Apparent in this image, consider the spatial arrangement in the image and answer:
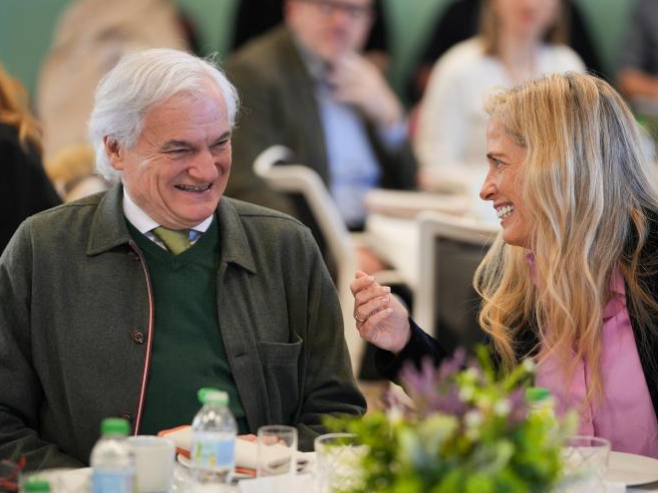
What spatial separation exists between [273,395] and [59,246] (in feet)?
1.68

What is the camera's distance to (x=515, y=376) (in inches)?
139

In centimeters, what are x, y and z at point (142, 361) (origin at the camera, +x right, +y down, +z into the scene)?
(-35, 22, 506)

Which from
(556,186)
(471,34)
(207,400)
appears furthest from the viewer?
(471,34)

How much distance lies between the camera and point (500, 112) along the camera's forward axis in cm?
519

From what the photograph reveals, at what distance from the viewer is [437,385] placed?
3.45 metres

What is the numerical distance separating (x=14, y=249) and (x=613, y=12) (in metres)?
13.2

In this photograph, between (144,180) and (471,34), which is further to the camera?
(471,34)

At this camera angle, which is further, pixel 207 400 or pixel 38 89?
pixel 38 89

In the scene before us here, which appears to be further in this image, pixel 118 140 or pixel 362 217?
pixel 362 217

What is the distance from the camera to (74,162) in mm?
8889

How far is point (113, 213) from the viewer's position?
5284 millimetres

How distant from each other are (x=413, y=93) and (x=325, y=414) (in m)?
12.6

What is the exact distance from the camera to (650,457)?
15.6 feet

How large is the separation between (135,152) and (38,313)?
0.42m

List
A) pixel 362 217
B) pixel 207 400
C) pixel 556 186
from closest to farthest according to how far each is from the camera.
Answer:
pixel 207 400 < pixel 556 186 < pixel 362 217

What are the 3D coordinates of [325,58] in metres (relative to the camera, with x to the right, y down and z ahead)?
(-0.02, -0.81, 11.49)

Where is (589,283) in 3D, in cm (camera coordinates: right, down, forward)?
(49, 7, 496)

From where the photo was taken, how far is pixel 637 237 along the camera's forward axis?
16.6ft

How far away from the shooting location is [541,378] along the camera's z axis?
16.6 feet

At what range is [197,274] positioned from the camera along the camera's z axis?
17.4 feet

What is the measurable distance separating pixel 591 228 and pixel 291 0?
21.6 ft

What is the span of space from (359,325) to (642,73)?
40.3 ft
